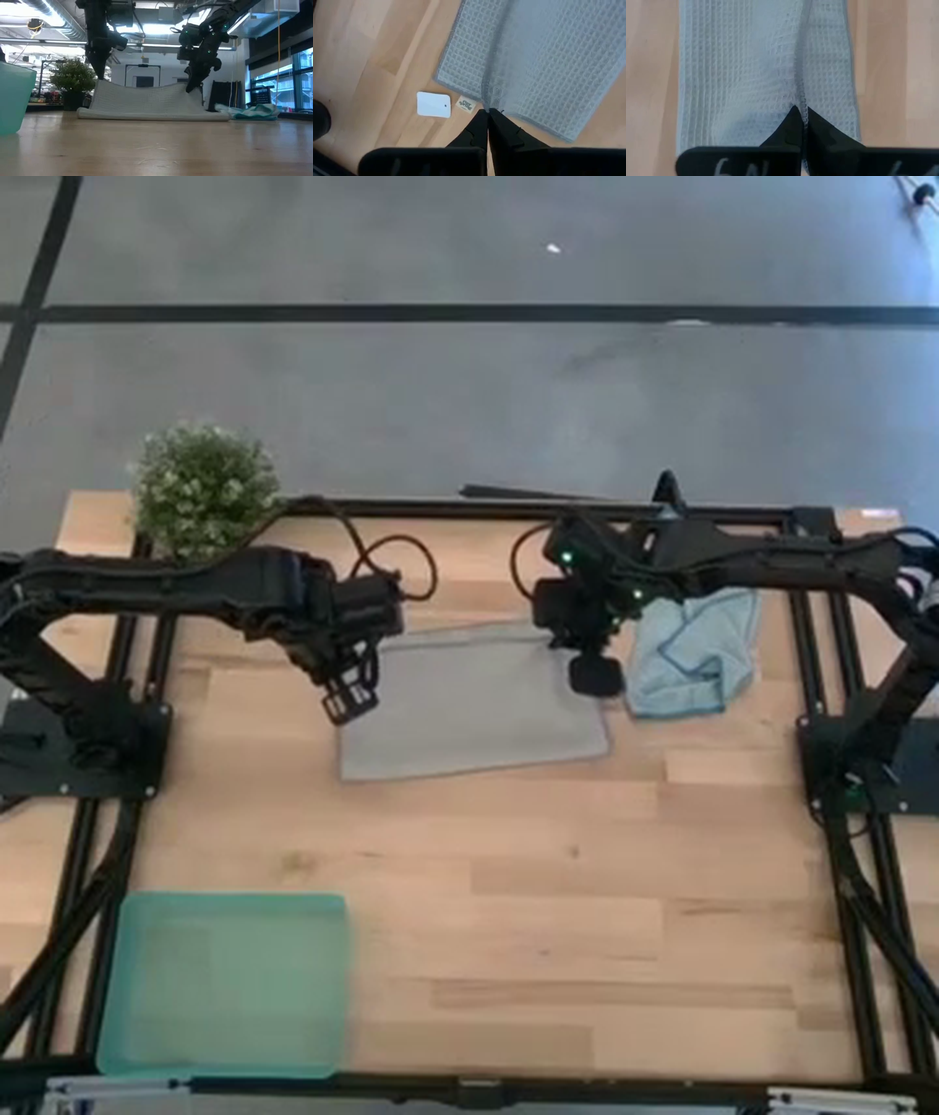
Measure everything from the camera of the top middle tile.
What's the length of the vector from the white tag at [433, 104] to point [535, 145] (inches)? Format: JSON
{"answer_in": 6.9}
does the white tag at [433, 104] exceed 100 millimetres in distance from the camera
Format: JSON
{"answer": true}
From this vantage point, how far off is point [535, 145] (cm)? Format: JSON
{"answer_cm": 6.0}
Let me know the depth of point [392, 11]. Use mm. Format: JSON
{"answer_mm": 205}
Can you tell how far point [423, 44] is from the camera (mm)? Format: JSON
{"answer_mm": 207}
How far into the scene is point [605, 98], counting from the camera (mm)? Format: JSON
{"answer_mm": 190}
